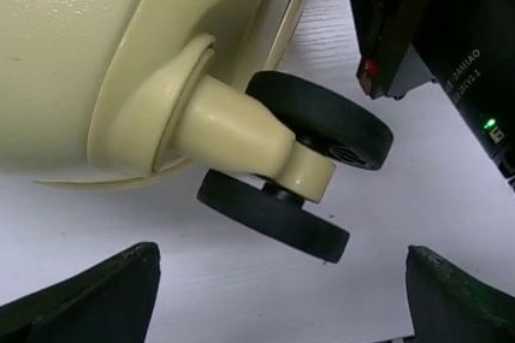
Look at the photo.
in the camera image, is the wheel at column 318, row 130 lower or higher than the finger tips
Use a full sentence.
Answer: The wheel at column 318, row 130 is higher in the camera image.
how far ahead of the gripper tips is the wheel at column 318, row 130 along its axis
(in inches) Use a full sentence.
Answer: In the pointing direction, the distance still to close between the jaws and the wheel at column 318, row 130 is 1.0 inches.
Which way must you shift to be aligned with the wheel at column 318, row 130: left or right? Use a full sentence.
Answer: Relative to the gripper, the wheel at column 318, row 130 is on the right.
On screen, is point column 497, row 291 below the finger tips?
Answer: Yes.
